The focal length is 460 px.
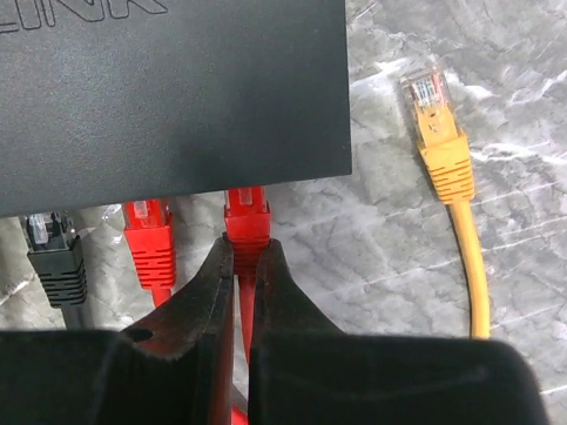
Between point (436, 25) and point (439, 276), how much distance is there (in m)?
0.085

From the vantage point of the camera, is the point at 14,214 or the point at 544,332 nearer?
the point at 14,214

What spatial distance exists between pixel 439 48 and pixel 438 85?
1.0 cm

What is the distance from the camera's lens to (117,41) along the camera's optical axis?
99 mm

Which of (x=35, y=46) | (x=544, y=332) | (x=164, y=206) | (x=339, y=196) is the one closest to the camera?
(x=35, y=46)

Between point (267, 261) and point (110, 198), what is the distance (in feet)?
0.139

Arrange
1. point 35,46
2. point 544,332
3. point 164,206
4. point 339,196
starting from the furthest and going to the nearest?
point 544,332, point 339,196, point 164,206, point 35,46

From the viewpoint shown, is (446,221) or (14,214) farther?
(446,221)

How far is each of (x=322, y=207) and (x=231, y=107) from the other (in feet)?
0.180

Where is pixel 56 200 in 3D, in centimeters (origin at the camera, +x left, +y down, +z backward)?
(5.6, -0.3, -11.1)

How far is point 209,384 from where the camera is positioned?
0.062 m

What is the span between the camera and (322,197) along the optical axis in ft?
0.493

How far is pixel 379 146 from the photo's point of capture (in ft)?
0.476

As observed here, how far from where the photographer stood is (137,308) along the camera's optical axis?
16.0 cm

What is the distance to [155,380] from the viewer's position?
0.150 ft

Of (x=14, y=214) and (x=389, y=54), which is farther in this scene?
(x=389, y=54)

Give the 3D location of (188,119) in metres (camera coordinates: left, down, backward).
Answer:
(0.023, -0.022, -0.108)

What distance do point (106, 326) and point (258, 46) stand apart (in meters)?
0.113

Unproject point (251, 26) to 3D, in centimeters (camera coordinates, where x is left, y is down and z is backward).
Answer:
(0.7, -4.2, -10.2)

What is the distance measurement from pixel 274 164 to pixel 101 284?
0.079m

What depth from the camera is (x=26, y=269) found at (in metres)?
0.150

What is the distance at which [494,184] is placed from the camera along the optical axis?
0.509 ft

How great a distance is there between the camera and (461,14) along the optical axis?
5.19 inches
